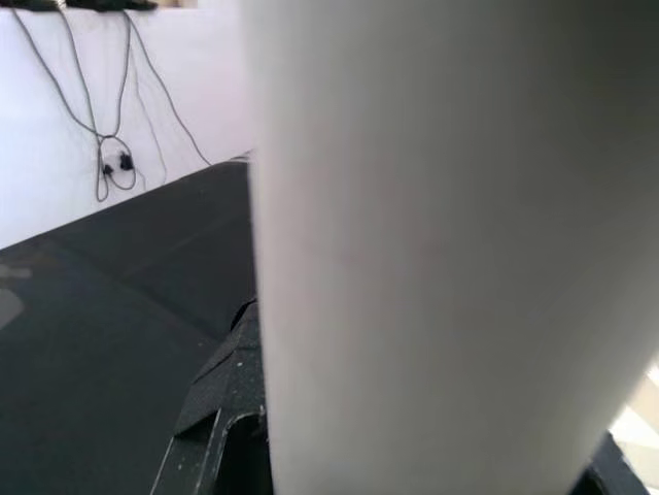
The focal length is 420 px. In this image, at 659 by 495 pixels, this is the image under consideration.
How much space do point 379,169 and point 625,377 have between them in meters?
0.049

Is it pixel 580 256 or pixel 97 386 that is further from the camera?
pixel 97 386

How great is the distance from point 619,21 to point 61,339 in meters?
0.413

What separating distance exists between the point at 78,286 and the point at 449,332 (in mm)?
439

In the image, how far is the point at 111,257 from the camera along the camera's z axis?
0.446m

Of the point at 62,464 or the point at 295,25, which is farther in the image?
the point at 62,464

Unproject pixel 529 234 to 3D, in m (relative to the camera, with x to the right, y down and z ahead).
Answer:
(0.022, -0.001, 0.047)

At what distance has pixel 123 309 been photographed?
38.4cm

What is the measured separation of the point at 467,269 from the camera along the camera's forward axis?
4.9 centimetres

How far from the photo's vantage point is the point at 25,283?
1.311ft

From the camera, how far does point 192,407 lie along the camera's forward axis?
7.0cm

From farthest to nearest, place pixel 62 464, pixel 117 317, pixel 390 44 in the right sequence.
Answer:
1. pixel 117 317
2. pixel 62 464
3. pixel 390 44

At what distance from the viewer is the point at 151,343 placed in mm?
355

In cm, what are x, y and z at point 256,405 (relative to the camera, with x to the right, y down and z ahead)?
(-1.2, 2.5, 6.5)

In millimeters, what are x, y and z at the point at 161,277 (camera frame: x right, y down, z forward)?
(-174, 37, 427)

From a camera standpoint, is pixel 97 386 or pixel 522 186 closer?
pixel 522 186

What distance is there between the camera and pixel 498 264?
0.049 metres

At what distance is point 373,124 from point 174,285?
0.412 m

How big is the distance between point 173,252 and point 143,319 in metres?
0.107

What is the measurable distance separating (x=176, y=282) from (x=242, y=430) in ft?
1.275

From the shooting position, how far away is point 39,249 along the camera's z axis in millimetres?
445

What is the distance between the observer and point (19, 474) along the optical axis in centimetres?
25.9

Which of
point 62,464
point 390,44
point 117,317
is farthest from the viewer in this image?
point 117,317
